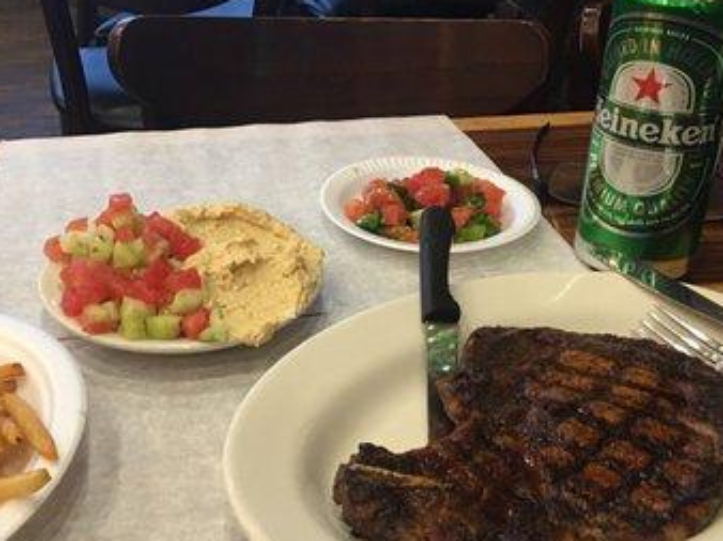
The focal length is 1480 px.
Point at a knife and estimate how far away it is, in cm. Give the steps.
Pixel: (437, 313)
Edges: (435, 208), (437, 437)
Span in the image = √((437 - 435)² + (437 - 208)²) = 229 px
True span ≈ 12.2 cm
Depth = focal length · true span / span in the image = 1480 · 12.2 / 229 = 78.8 cm
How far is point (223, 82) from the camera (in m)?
1.189
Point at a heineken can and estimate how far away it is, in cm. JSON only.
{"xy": [662, 103], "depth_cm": 78.7}
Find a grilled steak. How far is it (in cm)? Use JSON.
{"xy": [552, 452], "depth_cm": 68.5}
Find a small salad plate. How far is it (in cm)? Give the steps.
Pixel: (411, 165)
Edges: (321, 189), (540, 210)
Span in the image = √((540 - 321)² + (210 - 189)²) = 220 px
True span ≈ 14.3 cm
Depth = focal length · true span / span in the image = 1480 · 14.3 / 220 = 96.2 cm
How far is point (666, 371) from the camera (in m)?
0.723
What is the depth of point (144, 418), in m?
0.767
